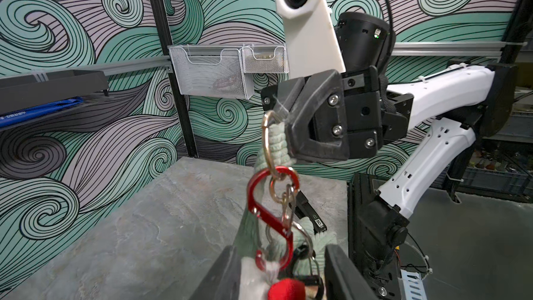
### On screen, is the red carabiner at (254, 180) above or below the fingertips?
The red carabiner at (254, 180) appears above the fingertips in the camera image.

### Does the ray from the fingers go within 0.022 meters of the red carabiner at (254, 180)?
Nope.

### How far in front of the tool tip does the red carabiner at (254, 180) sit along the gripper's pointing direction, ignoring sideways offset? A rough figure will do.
1 centimeter.

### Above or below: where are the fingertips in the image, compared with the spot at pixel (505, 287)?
In the image, the fingertips are above the spot at pixel (505, 287).

